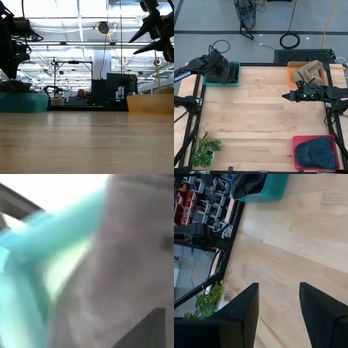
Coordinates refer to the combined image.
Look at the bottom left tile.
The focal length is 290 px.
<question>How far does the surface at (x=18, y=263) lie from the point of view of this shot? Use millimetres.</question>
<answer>Approximately 262 mm.</answer>
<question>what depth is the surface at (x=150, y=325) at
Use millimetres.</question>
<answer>87 mm, roughly.</answer>
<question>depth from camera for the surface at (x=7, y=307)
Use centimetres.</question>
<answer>That's 24 cm.</answer>
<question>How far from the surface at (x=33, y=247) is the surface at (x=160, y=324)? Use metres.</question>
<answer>Around 0.19 m, point to point.</answer>
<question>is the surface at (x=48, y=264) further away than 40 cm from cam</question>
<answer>No.</answer>
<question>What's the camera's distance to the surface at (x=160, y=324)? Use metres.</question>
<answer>Its depth is about 0.09 m.</answer>
